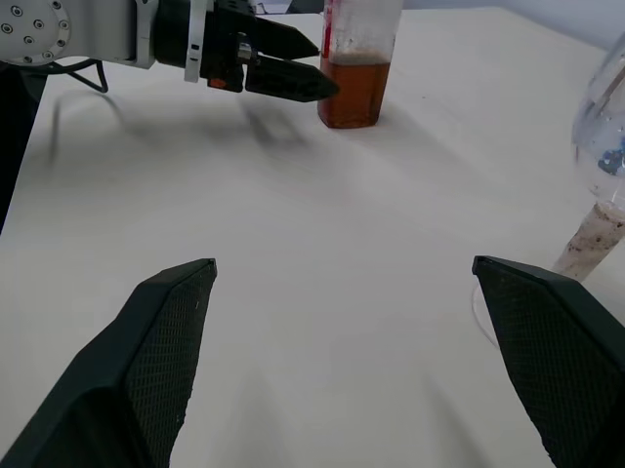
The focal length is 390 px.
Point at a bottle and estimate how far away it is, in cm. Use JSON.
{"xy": [361, 26], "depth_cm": 31.2}
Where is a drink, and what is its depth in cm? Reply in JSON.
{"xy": [354, 107], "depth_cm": 36.3}
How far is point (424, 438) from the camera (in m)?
0.17
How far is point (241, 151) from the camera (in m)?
0.34
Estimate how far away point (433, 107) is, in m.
0.42
